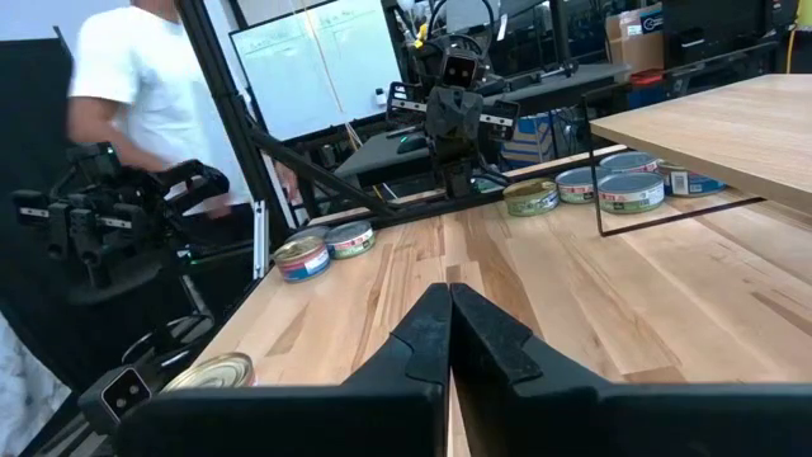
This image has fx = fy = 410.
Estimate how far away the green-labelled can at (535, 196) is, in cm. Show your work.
Real size ≈ 8.1 cm
Edge pixels: (507, 203), (557, 191)
Apparent size = sqrt((557 - 507)^2 + (203 - 191)^2) = 51 px
Depth = focal length * real size / apparent size = 410 * 8.1 / 51 = 65.1 cm
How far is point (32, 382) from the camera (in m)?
1.793
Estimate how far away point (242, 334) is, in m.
0.531
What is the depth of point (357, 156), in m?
1.312
